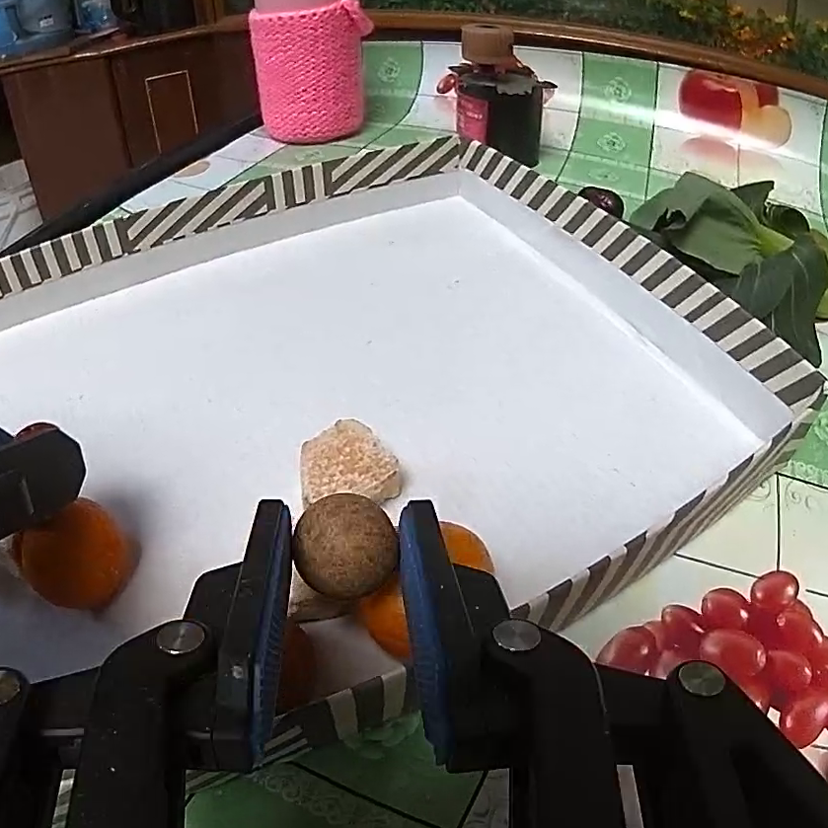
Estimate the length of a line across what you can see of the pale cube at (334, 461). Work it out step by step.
True size ≈ 2.8 cm
Opposite edges: (299, 463), (398, 459)
Size in pixels = √((398 − 299)² + (463 − 459)²) = 99 px
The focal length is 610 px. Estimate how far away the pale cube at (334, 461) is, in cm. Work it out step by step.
Depth = focal length × true size / size in pixels = 610 × 2.8 / 99 = 17.3 cm
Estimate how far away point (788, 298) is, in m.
0.215
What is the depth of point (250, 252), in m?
0.291
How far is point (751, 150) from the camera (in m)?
0.347
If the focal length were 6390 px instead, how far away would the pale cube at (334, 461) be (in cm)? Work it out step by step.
Depth = focal length × true size / size in pixels = 6390 × 2.8 / 99 = 180.7 cm
